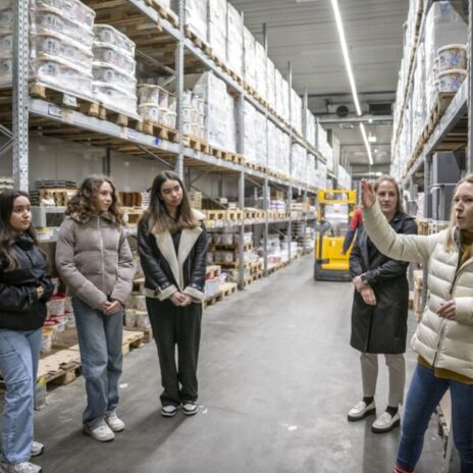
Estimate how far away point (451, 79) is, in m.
3.95
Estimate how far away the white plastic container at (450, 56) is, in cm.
398.2
